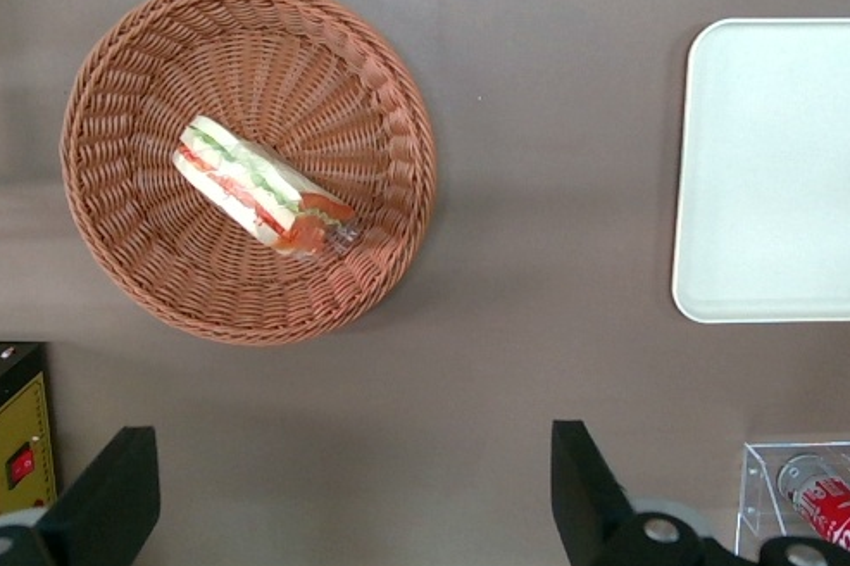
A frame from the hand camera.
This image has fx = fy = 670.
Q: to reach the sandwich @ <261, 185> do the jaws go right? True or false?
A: false
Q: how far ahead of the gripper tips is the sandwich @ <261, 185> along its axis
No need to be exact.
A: 13 inches ahead.
